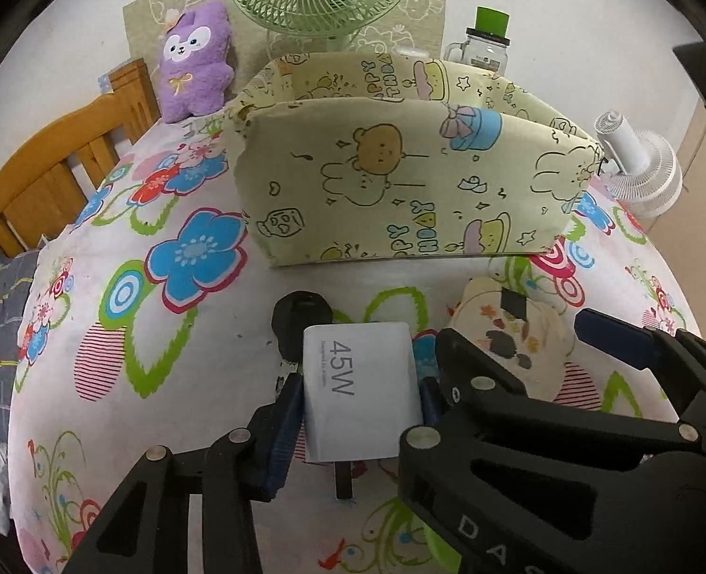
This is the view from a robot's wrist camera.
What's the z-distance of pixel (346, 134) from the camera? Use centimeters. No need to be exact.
10
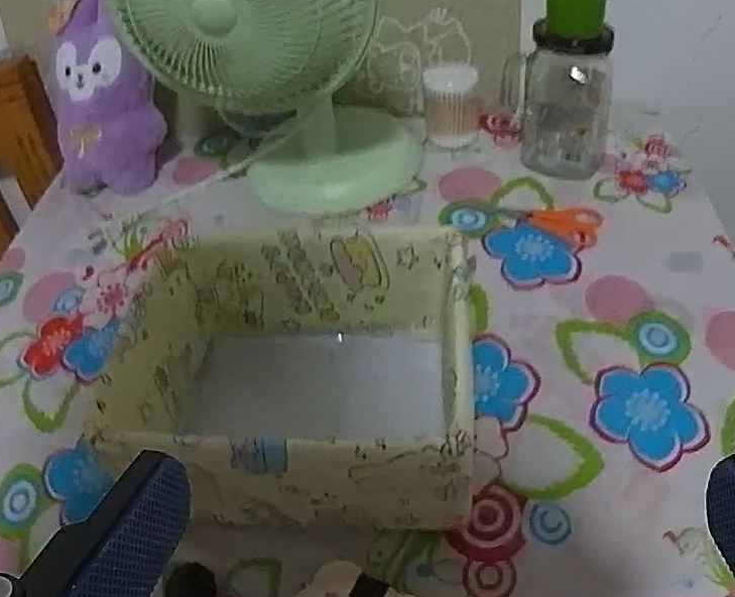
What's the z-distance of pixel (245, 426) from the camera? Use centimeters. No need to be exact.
39
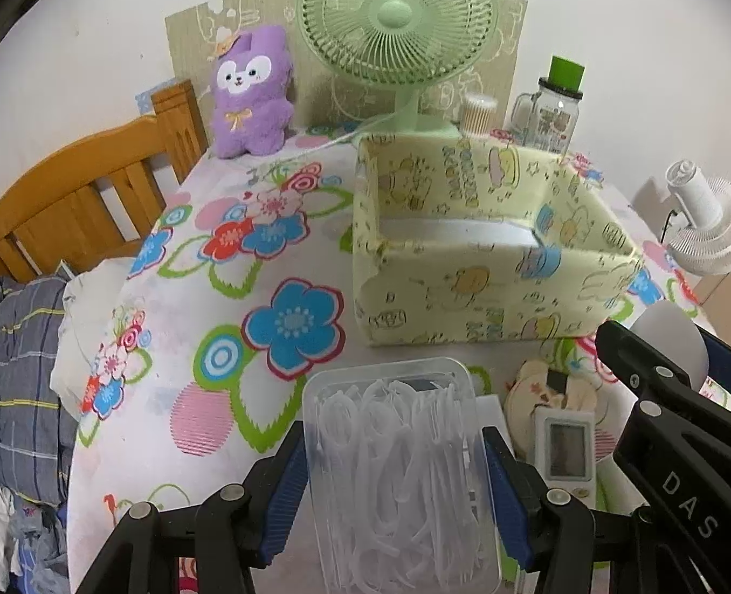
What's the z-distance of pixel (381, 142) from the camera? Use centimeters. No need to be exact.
27
